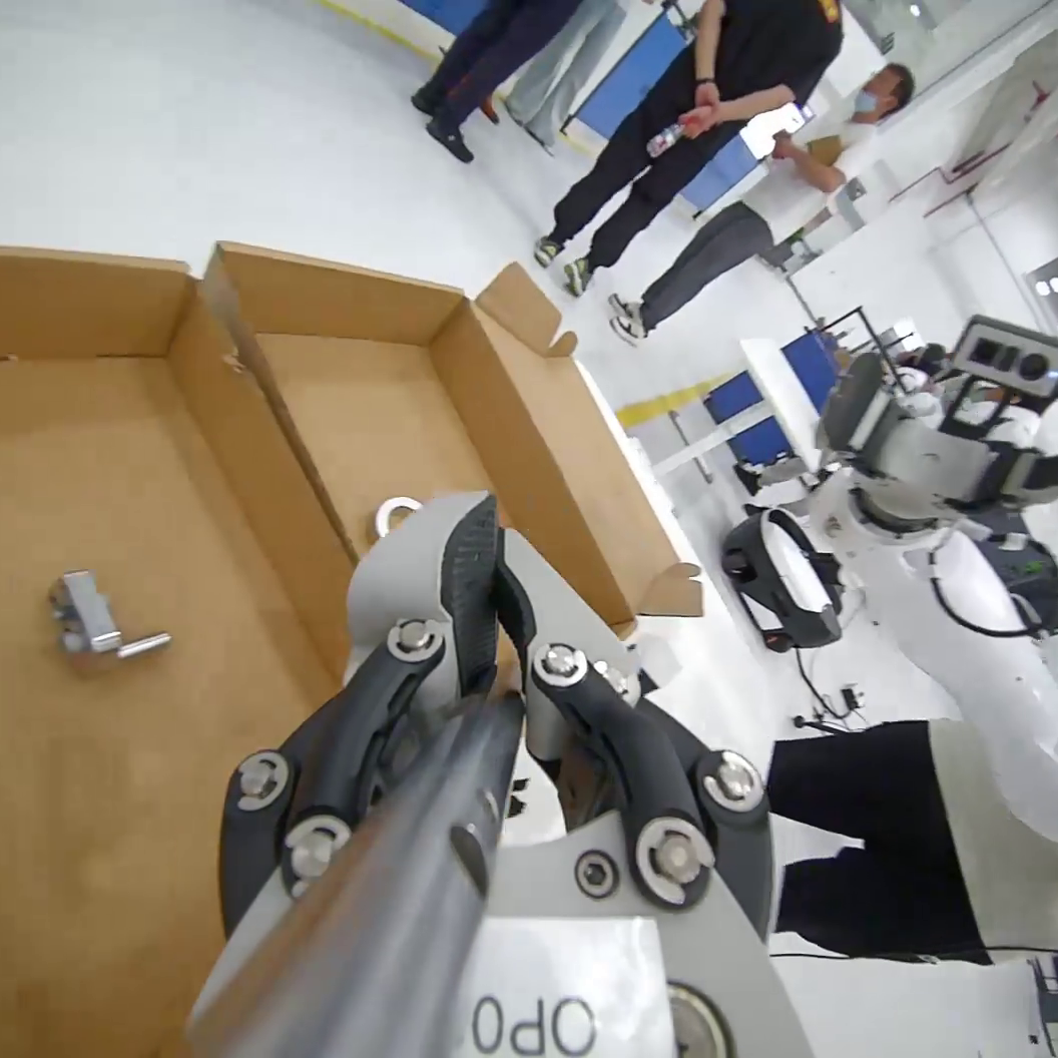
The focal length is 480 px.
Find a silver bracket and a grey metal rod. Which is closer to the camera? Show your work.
Silver bracket: at (86, 625), depth ~ 18.5 cm
Grey metal rod: at (432, 851), depth ~ 5.9 cm
Depths: 5.9 < 18.5
Closer: grey metal rod
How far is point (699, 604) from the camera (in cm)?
42.5
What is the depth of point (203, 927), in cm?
19.1
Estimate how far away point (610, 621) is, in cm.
40.1
